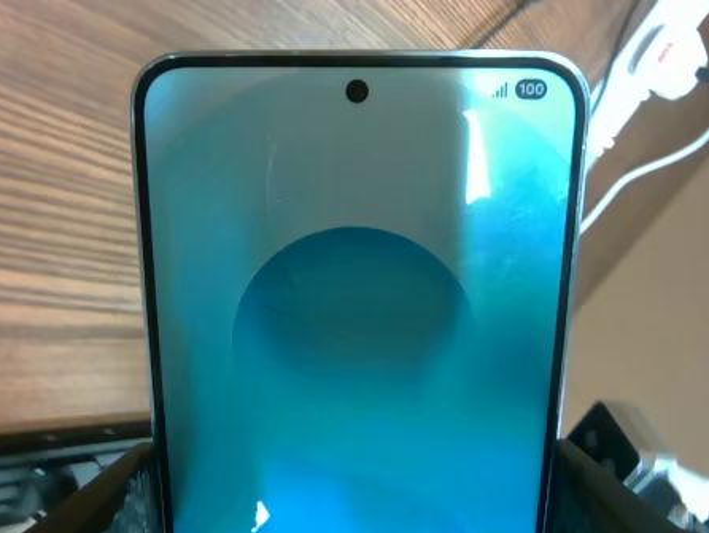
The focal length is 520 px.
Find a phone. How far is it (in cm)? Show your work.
Location: (361, 177)
Edges: (145, 312), (568, 312)
Size in the image = 568 − 145 = 423 px
Actual size ≈ 7.0 cm
Distance from the camera = focal length × actual size ÷ size in the image = 520 × 7.0 ÷ 423 = 8.6 cm
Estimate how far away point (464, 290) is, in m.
0.083
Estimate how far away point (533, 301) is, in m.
0.083
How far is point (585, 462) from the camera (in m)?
0.082
